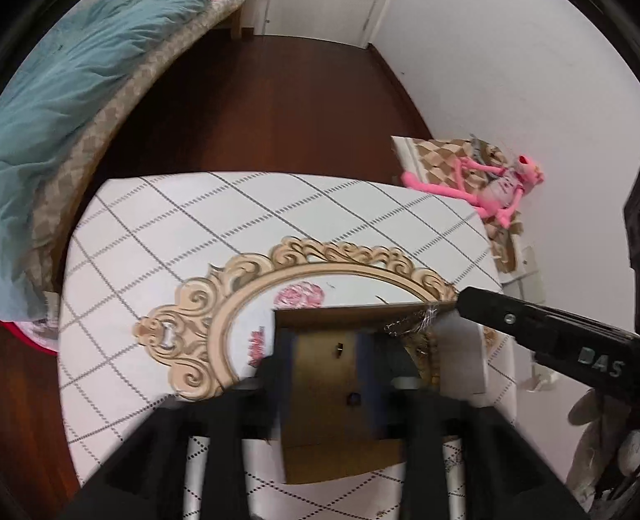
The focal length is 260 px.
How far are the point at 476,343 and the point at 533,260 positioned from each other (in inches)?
24.68

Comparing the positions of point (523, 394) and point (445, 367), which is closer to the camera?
point (445, 367)

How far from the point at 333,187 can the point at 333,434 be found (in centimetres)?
26.5

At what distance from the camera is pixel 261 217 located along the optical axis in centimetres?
25.8

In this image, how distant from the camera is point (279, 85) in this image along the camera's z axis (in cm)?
107.8

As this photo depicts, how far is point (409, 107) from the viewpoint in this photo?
1173 mm

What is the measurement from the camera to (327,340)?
222 mm

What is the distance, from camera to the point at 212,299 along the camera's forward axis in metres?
0.22

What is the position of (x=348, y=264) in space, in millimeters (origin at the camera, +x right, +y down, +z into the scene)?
(29, 5, 259)

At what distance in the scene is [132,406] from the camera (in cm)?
15.7

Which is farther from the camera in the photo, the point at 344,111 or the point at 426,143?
the point at 344,111

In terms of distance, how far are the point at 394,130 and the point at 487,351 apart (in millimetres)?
1154

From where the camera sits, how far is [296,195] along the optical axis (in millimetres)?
278

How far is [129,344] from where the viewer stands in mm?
179

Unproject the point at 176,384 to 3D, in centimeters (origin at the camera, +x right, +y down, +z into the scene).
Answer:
(-12.8, 10.9, 17.8)

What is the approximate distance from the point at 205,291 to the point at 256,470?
0.570 feet

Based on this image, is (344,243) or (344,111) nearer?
(344,243)
